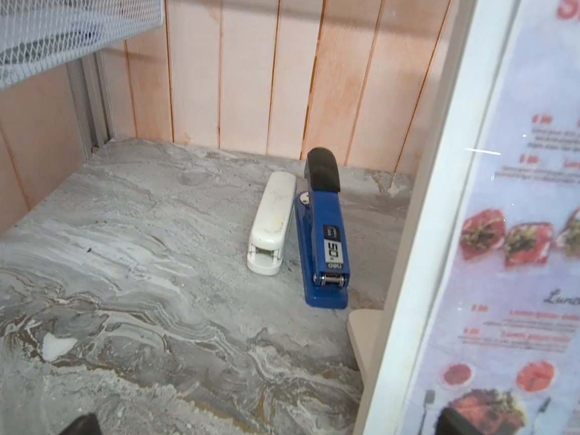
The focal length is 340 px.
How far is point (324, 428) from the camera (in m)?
0.19
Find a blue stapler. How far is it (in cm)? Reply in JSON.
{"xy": [323, 253], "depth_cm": 25.3}
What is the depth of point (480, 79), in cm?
10.4
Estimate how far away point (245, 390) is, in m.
0.20
